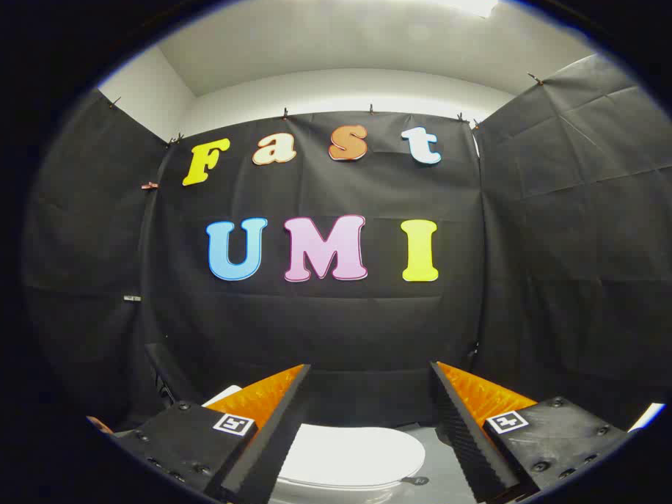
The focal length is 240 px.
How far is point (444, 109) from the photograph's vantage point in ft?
3.80

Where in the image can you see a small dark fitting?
(417, 480)

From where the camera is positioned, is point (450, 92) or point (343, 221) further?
point (450, 92)

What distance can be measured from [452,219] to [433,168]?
0.33 metres

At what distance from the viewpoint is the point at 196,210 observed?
111.1cm

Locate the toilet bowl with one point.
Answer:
(331, 497)

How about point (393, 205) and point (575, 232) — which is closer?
point (575, 232)

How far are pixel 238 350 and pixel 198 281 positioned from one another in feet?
1.44

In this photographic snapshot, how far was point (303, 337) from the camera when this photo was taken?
1000mm

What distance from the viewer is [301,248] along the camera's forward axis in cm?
105.4

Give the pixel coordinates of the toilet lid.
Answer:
(349, 455)

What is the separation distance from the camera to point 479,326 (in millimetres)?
958

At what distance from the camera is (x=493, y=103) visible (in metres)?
1.13

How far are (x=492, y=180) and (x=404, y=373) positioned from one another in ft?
3.98

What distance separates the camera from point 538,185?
2.274 ft

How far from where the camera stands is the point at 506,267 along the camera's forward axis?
2.910 ft

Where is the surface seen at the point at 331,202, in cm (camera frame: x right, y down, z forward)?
(-2.3, -26.5, 107.8)

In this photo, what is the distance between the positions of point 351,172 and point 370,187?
0.435 ft

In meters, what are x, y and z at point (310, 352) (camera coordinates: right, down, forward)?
(-0.132, 0.522, 0.989)
